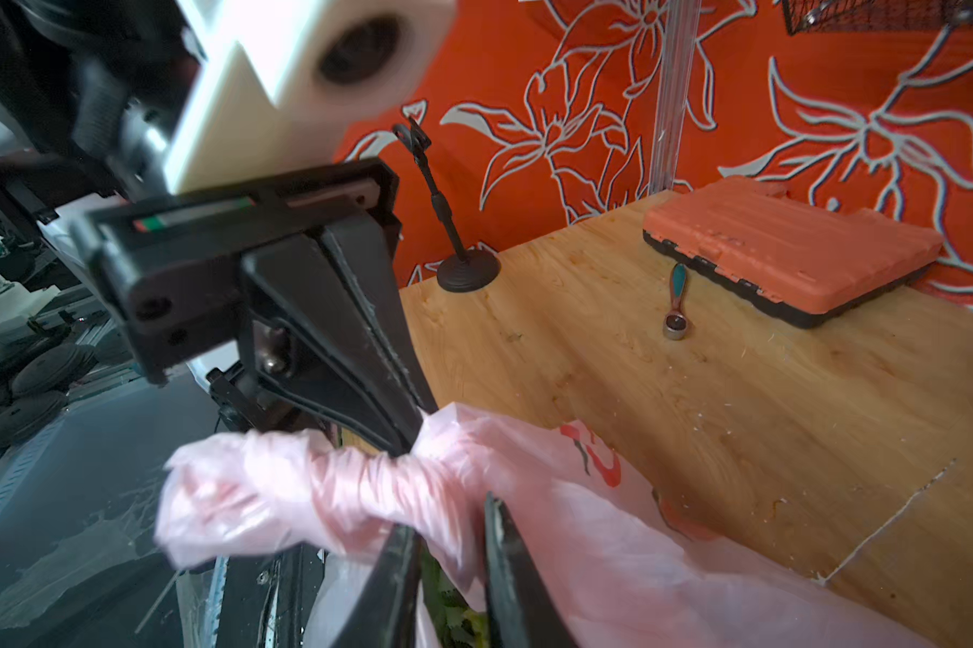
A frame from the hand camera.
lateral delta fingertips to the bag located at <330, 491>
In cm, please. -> 3.5 cm left
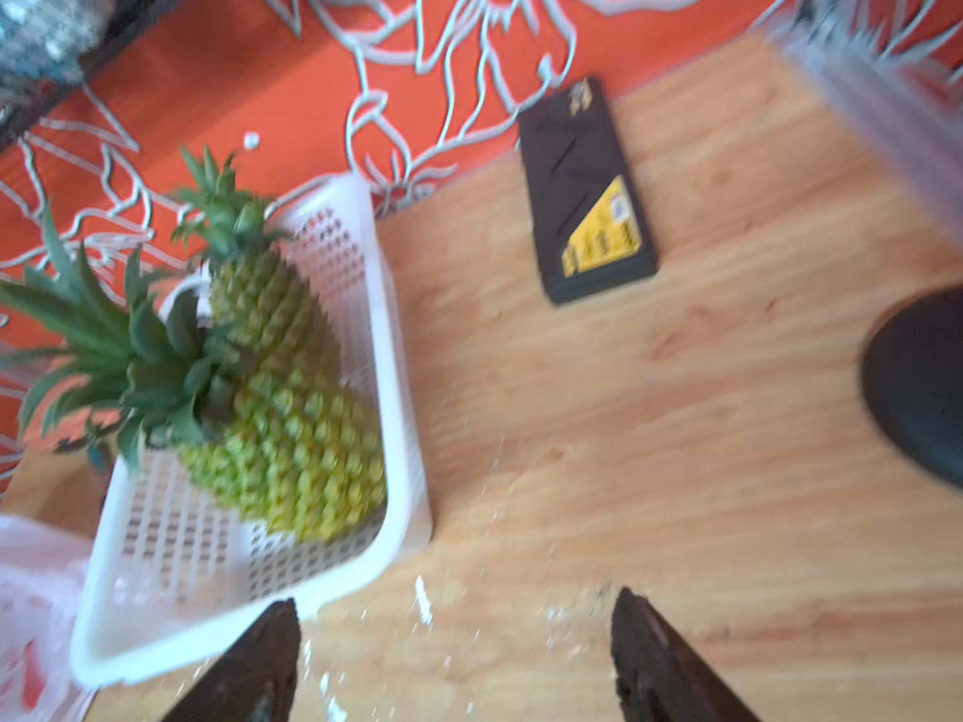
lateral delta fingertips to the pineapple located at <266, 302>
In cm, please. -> 16.8 cm left
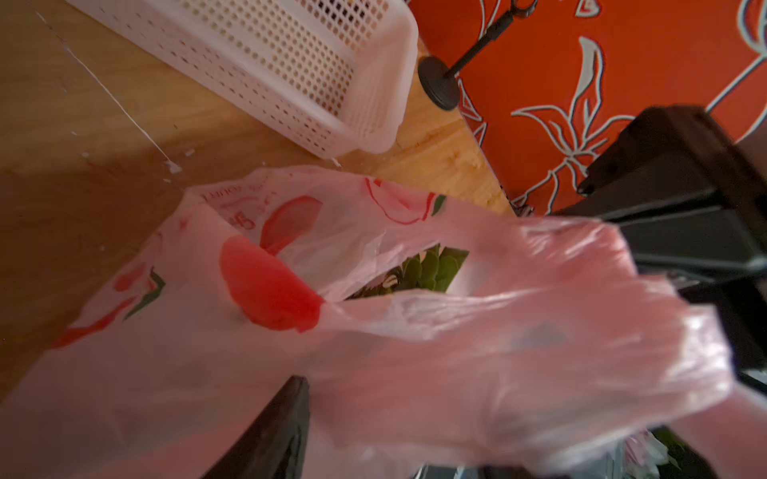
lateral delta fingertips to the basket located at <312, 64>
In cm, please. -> 10.7 cm left
